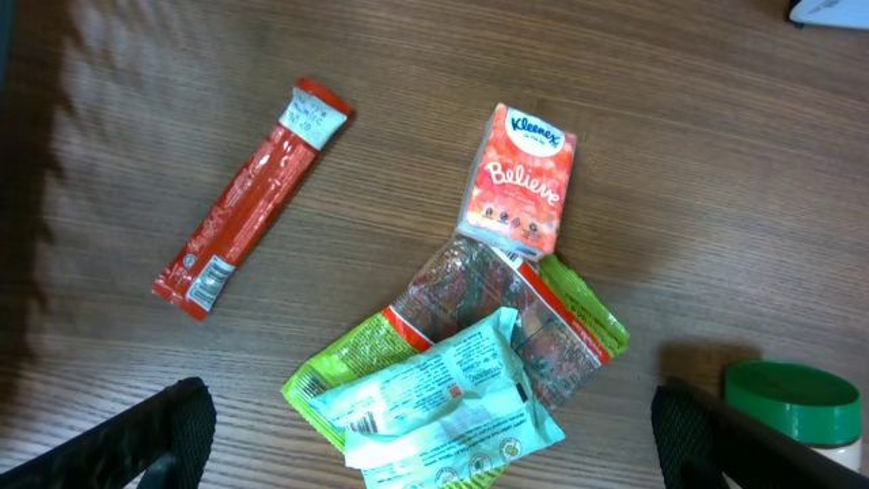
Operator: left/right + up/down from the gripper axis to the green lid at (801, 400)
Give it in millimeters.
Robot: 213 right, 120 down
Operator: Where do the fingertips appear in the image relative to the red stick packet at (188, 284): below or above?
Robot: Below.
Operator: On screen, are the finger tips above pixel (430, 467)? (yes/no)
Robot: Yes.
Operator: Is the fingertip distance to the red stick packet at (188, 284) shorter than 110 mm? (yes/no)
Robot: No.
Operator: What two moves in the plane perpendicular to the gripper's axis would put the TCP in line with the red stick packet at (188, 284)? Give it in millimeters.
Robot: 142 left, 58 down
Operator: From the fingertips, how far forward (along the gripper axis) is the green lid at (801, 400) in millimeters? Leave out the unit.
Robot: 118
